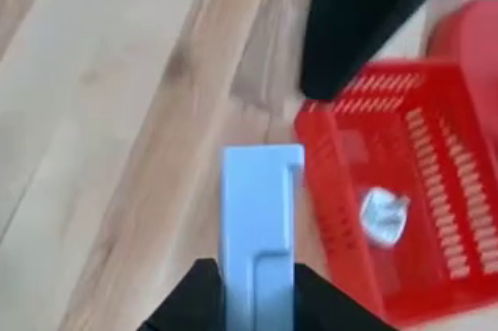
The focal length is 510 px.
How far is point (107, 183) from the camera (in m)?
0.293
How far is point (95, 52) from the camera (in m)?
0.311
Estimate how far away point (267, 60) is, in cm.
35.0
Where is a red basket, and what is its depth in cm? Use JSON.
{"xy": [396, 139], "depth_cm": 36.7}
